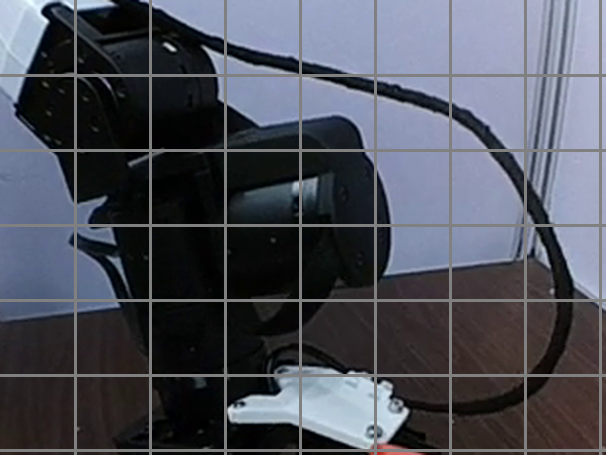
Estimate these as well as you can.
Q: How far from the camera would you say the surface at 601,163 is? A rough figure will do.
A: around 778 mm
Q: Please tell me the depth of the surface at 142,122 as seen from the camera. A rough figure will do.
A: around 264 mm
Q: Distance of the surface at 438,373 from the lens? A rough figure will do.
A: around 612 mm
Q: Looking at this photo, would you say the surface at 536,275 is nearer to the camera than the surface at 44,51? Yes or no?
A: no
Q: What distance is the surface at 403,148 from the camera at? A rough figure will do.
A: around 814 mm
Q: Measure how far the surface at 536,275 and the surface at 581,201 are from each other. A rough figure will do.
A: around 116 mm
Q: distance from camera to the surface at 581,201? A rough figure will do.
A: around 820 mm
